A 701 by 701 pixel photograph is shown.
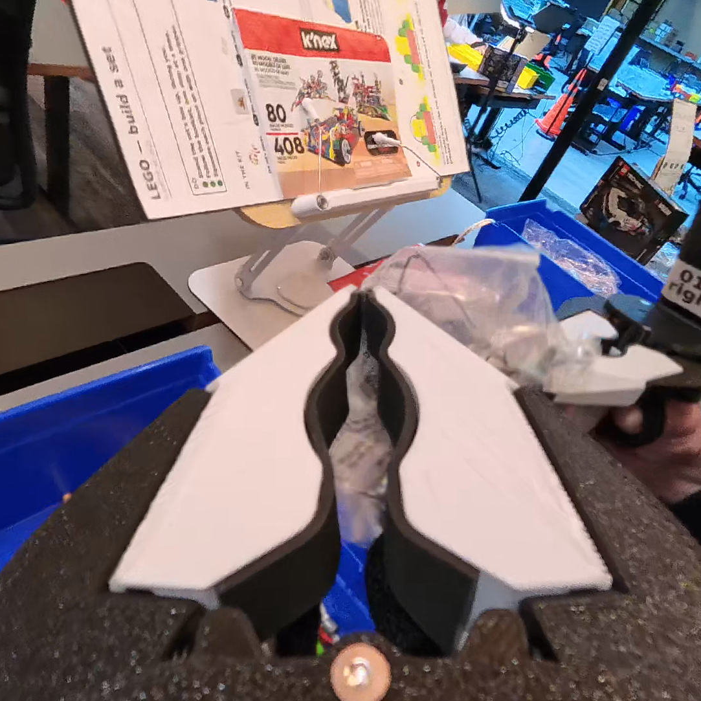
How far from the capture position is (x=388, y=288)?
20.9 centimetres

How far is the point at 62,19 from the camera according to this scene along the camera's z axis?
170.5cm

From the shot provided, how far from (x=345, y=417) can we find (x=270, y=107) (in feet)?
1.228

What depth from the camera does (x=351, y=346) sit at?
0.127 meters

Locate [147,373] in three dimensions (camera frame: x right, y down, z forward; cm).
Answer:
(-13.3, 1.4, 35.4)

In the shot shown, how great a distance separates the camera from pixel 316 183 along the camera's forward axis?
45.5cm

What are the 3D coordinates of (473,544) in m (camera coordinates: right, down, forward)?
(0.016, 0.025, 0.068)

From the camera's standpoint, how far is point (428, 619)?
74 mm

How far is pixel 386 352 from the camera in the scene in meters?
0.111

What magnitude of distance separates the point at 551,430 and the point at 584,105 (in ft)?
6.171

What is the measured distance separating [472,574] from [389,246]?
761 millimetres

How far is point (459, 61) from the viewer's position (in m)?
3.163

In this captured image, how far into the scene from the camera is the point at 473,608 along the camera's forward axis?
0.219ft

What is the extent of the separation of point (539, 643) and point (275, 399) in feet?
0.179

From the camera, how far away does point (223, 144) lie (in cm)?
39.1

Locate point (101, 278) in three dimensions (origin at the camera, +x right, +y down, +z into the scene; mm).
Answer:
(-250, -75, 540)
